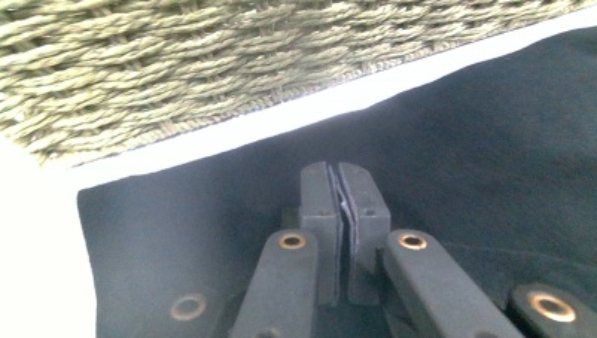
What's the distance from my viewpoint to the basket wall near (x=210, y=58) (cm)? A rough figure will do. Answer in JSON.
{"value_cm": 14}
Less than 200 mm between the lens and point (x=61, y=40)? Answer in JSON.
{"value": true}
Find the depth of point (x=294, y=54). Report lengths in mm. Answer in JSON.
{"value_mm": 150}
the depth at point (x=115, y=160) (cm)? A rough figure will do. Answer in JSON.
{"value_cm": 15}
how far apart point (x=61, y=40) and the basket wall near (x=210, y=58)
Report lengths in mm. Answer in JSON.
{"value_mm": 52}
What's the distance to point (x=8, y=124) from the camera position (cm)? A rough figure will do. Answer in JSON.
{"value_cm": 13}
